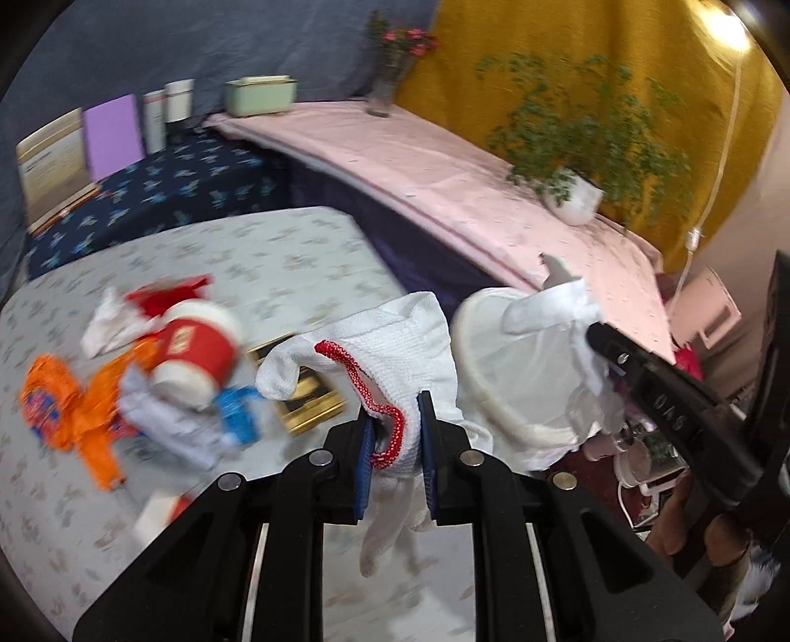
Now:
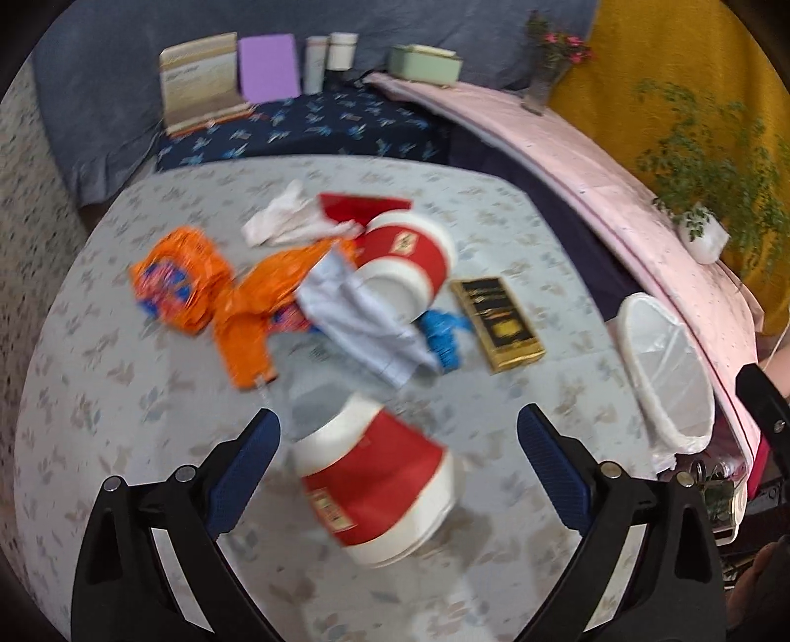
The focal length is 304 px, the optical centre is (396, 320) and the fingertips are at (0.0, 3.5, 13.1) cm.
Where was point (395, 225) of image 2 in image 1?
[176, 321]
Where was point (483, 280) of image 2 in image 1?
[277, 342]
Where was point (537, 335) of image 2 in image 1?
[336, 387]
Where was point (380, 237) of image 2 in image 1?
[164, 337]
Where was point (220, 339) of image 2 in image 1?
[83, 453]
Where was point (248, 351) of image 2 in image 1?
[102, 460]
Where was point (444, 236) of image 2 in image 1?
[227, 313]
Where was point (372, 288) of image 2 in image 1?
[157, 394]
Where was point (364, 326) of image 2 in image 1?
[161, 428]
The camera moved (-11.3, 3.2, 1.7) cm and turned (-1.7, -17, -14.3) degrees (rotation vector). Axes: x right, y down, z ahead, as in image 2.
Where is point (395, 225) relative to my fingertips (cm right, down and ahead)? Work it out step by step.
Same point in image 1: (176, 321)
Lens distortion: too large to triangulate
Depth ≈ 24.1 cm
Right of the camera ≈ 0.0 cm
Down from the camera ≈ -7.8 cm
From the fingertips = (right, down, depth) − fingertips = (0.0, -7.8, 24.1) − (0.0, 3.5, 13.1) = (0.0, -11.3, 11.0) cm
Between the fingers? no
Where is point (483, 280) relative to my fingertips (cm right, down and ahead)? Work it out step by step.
Same point in image 1: (277, 342)
Lens distortion: too large to triangulate
Depth ≈ 28.0 cm
Right of the camera ≈ 8.3 cm
Down from the camera ≈ -3.8 cm
From the fingertips = (right, down, depth) − fingertips = (8.3, -3.8, 28.0) − (0.0, 3.5, 13.1) = (8.3, -7.3, 14.9) cm
Between the fingers? no
